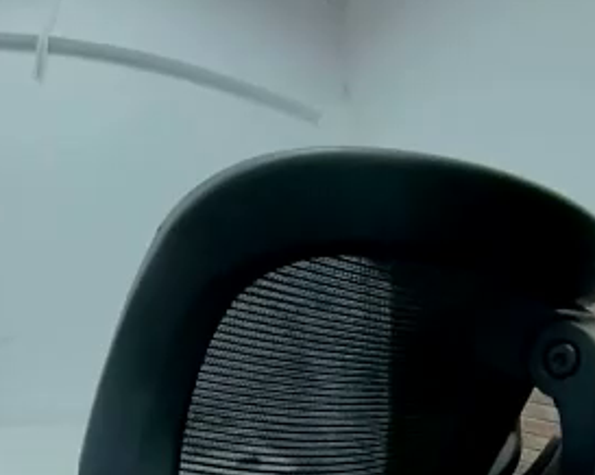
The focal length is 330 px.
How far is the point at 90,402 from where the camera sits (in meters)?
0.91

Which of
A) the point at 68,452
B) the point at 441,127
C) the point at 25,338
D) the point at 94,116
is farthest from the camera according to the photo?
the point at 441,127

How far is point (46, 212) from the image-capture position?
0.98 m

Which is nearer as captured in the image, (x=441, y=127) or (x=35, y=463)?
(x=35, y=463)

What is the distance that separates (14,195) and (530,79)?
1852 millimetres

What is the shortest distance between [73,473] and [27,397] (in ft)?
1.57

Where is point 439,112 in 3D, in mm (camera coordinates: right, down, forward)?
(610, -567, 1441)

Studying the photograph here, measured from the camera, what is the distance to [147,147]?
123.6 centimetres

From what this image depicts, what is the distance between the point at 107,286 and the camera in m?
1.05

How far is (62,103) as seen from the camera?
107.3cm

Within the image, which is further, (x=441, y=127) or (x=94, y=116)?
(x=441, y=127)

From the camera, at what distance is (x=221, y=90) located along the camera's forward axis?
1480mm

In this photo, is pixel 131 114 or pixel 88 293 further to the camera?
pixel 131 114

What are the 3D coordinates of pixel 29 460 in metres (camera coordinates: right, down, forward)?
(-0.676, 0.509, 0.534)

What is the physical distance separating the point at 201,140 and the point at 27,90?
2.283ft

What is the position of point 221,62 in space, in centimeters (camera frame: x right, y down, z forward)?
(-32.4, -80.5, 147.5)

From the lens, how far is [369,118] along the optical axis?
1.75 meters

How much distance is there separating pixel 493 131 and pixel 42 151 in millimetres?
1635

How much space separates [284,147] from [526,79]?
1047 mm

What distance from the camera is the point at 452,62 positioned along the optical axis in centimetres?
141.2

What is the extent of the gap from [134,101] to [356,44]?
1.29 m

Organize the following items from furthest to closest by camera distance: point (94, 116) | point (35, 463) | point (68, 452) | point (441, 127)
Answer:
1. point (441, 127)
2. point (94, 116)
3. point (68, 452)
4. point (35, 463)

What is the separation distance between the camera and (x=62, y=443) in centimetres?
66.0
